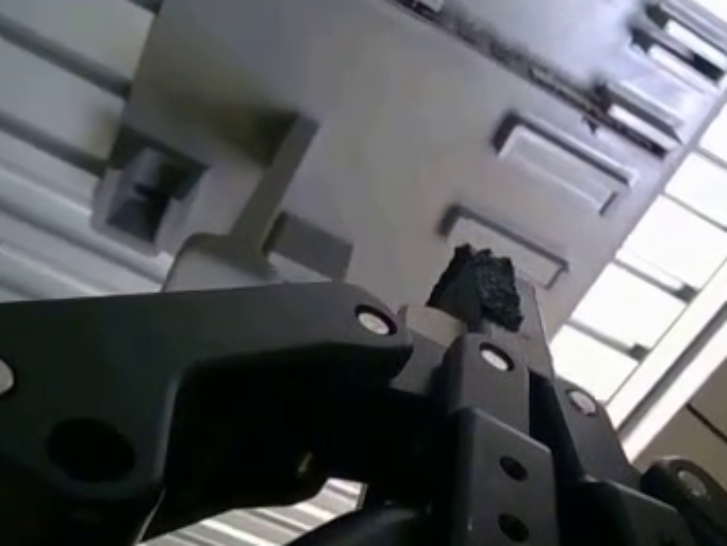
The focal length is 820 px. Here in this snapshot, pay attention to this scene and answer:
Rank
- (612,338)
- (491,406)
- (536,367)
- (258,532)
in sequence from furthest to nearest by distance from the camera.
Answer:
(258,532) > (612,338) > (536,367) > (491,406)

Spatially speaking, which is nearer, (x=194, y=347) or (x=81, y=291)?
(x=194, y=347)

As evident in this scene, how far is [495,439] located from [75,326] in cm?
4.7

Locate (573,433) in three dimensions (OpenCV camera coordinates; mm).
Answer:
(29, 22, 109)

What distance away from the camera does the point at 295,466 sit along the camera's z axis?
104 millimetres

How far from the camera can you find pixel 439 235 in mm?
368

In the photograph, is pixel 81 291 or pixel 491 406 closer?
pixel 491 406

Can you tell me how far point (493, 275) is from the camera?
0.500 feet

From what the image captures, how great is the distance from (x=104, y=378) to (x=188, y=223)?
1.007 feet

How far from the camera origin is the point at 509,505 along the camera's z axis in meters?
0.08

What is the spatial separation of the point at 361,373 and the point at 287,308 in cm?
1.3

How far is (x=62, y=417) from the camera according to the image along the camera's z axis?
0.238 feet

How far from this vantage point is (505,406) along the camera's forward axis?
105 mm

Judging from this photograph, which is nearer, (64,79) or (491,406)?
(491,406)

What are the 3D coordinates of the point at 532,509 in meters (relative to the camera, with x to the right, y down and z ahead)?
(0.018, 0.025, 0.084)

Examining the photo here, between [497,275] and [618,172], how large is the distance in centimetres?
21.2

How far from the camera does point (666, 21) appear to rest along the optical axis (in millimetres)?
308

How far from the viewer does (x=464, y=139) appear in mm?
346

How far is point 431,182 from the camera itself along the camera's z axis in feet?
1.17

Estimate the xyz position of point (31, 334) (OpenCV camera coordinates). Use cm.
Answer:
(-3.1, 0.6, 8.0)

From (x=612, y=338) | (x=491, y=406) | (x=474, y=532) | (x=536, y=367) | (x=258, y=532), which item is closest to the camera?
(x=474, y=532)

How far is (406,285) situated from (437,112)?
0.08 metres
